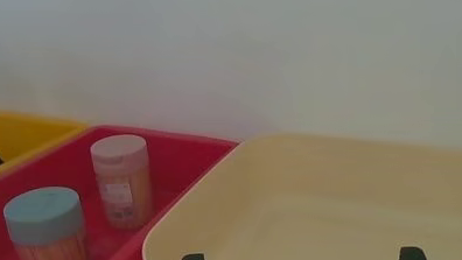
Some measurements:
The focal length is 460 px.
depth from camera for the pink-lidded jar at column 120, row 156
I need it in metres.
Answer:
about 0.409 m
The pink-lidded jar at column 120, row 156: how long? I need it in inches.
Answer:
about 3.5 in
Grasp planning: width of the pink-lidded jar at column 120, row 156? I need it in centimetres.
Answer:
about 4.6 cm
